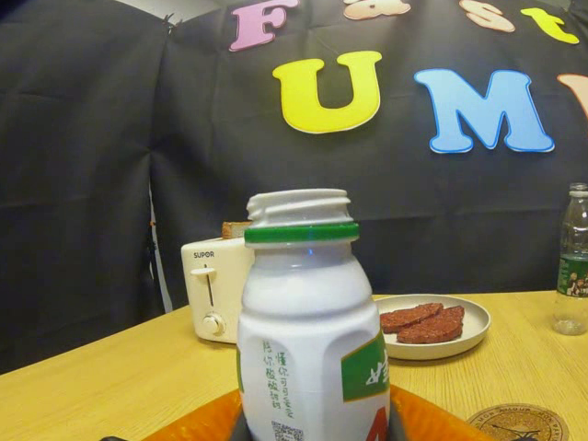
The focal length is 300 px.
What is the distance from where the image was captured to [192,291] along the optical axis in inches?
14.51

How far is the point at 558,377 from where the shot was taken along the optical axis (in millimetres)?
162

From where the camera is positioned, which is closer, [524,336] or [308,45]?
[524,336]

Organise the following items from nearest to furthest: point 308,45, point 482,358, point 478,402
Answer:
point 478,402 < point 482,358 < point 308,45

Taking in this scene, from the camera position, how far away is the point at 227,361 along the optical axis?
1.045 feet

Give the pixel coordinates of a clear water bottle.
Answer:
(577, 261)

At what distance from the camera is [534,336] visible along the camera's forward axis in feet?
0.844

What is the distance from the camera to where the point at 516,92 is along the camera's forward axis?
0.579 metres

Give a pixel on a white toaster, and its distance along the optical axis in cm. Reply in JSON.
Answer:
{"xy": [213, 292], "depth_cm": 35.7}

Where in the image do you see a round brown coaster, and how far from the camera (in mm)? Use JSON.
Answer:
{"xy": [521, 424], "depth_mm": 113}

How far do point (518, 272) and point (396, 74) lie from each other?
0.683 meters

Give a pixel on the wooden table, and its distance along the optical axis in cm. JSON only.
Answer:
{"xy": [96, 395], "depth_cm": 21.6}

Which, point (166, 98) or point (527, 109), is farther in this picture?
point (166, 98)

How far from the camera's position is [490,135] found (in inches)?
24.33

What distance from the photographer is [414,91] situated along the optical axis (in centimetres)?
69.7

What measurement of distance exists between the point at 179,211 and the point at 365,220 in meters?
0.563

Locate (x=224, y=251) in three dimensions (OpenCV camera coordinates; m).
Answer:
(-0.083, 0.041, 0.354)

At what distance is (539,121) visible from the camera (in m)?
0.555

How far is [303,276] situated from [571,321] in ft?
1.293

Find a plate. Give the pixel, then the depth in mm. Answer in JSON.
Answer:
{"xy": [477, 323], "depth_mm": 301}

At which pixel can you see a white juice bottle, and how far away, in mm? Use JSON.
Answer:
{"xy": [309, 357], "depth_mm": 75}

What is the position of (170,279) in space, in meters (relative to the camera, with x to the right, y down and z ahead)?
(-0.413, 0.207, 0.926)

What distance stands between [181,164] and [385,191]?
625 mm
